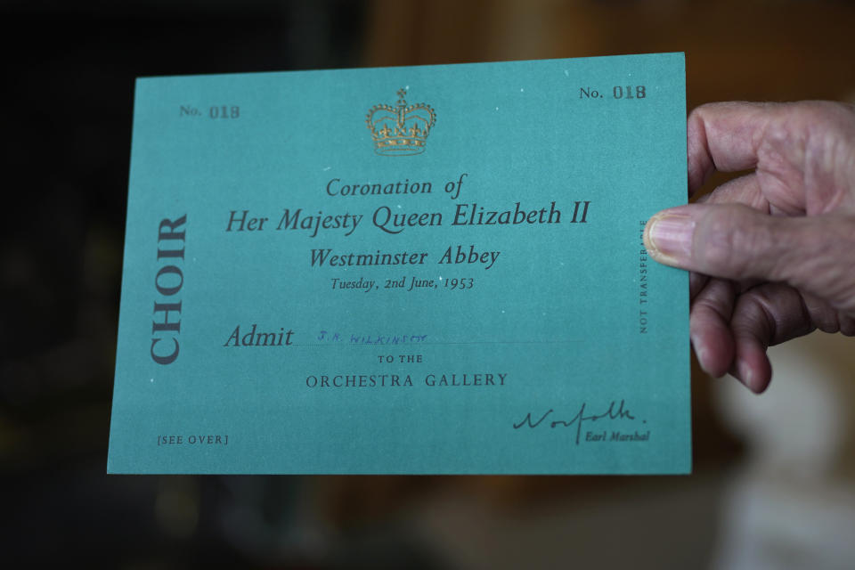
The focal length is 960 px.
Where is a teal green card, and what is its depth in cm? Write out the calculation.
Location: (406, 272)
Endpoints: (121, 298), (682, 272)
Size in pixels = √((682 − 121)² + (298 − 272)²) = 562 px
Physical size ≈ 16.0 cm
Distance = focal length × physical size ÷ size in pixels = 960 × 16.0 ÷ 562 = 27.3 cm
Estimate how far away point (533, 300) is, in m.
0.268
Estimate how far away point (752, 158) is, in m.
0.283
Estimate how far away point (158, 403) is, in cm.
27.5
